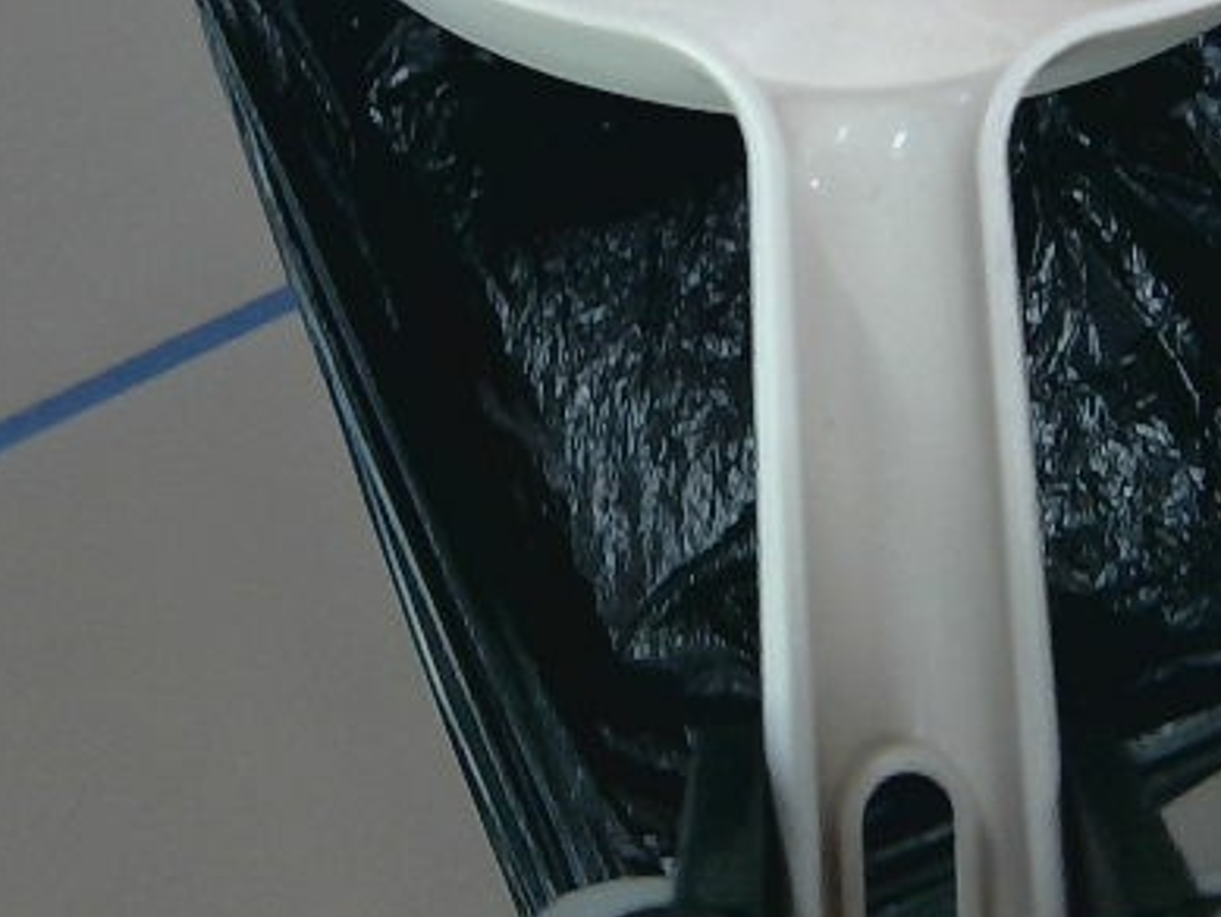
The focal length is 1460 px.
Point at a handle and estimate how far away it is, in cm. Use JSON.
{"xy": [899, 541], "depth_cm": 15.4}
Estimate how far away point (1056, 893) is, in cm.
13.4
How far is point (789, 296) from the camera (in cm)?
15.3
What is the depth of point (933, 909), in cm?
13.3
